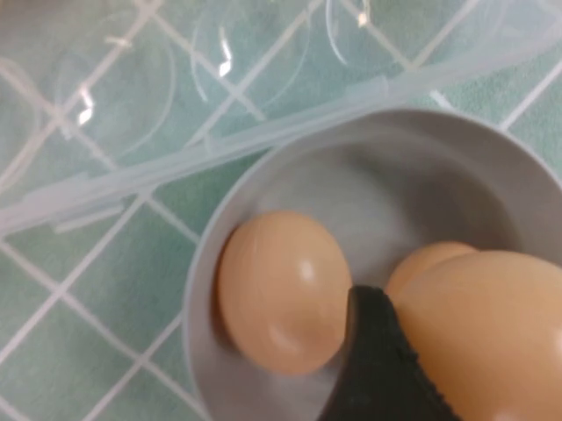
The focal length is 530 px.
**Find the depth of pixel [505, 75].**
189 millimetres

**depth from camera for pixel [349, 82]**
190 millimetres

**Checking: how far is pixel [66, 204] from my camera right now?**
192 millimetres

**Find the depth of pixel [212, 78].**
189 millimetres

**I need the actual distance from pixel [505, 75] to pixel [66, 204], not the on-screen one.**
162 millimetres

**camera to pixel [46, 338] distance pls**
195 millimetres

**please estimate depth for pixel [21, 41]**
187 millimetres

